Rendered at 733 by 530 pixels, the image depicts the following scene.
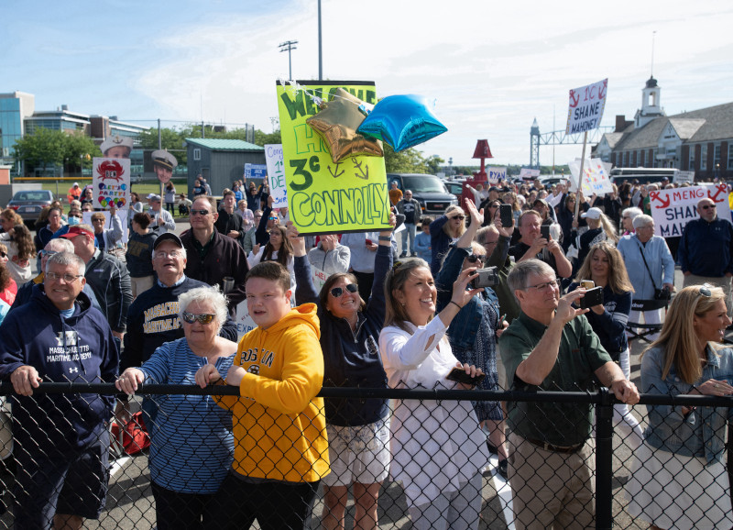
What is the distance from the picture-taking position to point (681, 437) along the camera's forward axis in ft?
9.62

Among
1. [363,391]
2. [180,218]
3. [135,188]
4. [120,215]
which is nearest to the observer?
[363,391]

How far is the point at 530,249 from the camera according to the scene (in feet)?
16.9

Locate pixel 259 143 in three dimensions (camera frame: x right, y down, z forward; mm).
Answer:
(-13479, -15330, 75750)

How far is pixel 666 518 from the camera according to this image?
9.84 feet

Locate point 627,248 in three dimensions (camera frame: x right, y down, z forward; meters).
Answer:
(3.14, -0.19, 7.23)

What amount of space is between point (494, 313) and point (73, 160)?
82153mm

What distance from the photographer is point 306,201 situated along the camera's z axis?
4.04 meters

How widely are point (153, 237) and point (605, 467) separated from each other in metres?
5.98

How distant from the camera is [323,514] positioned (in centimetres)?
337

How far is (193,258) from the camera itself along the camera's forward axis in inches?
210

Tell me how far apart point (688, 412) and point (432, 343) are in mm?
1246

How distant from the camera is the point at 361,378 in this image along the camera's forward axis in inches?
130

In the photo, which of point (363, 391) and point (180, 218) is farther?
point (180, 218)

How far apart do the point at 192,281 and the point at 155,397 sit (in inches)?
47.0

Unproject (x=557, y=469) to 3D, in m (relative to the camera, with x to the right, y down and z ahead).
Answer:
(0.91, 0.97, 2.87)

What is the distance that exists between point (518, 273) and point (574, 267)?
6.20 m

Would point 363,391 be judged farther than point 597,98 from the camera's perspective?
No

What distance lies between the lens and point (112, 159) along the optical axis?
11.2 meters

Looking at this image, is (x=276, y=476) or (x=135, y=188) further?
(x=135, y=188)

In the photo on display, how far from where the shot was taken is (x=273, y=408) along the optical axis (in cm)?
242

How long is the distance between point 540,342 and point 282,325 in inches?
44.5

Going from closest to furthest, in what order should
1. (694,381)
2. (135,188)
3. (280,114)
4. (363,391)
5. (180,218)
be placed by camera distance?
(363,391) → (694,381) → (280,114) → (180,218) → (135,188)
